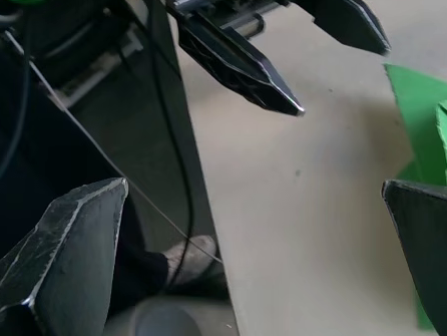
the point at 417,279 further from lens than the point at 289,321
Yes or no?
no

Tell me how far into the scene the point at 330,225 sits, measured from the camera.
approx. 20.3 cm

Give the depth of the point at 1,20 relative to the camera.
approx. 25.0 cm

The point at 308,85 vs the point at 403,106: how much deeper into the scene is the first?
approx. 7.5 cm

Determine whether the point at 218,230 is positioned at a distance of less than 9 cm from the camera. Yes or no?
no

